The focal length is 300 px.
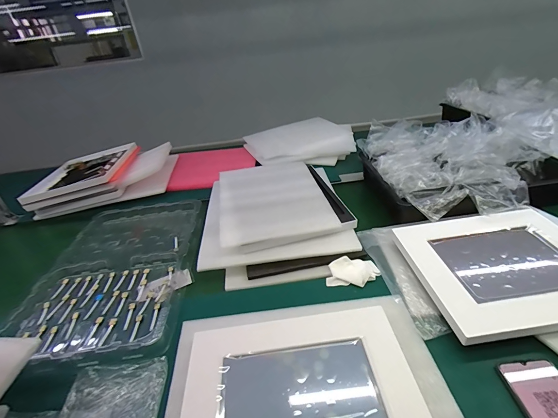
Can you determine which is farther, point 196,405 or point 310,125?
point 310,125

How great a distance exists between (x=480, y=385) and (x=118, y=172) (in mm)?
937

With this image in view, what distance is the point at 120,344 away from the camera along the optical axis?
0.474 meters

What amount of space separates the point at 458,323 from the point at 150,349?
467 millimetres

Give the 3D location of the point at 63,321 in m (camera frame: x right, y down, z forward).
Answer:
(-0.396, 0.207, 0.551)

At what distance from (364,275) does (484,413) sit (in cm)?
24.6

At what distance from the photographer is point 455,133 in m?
0.725

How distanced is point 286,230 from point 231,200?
0.178 m

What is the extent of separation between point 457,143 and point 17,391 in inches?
39.12

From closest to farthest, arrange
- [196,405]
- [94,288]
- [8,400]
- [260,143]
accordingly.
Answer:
[196,405]
[8,400]
[94,288]
[260,143]

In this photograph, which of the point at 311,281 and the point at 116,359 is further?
the point at 311,281

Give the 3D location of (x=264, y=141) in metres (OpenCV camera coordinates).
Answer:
(-0.054, -0.246, 1.088)

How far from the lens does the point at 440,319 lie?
0.471 m

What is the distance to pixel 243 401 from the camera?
38.8cm

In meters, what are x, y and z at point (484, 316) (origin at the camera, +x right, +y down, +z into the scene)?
(0.298, 0.156, 0.435)

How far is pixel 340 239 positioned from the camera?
605 mm

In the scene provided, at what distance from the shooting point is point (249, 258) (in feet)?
1.962

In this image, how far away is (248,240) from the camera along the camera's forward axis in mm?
597

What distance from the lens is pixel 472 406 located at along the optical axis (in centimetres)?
37.7

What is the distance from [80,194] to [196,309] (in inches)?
21.52

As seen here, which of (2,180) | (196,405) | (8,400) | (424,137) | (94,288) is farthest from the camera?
(2,180)

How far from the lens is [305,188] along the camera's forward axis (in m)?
0.747

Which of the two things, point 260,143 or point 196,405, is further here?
point 260,143
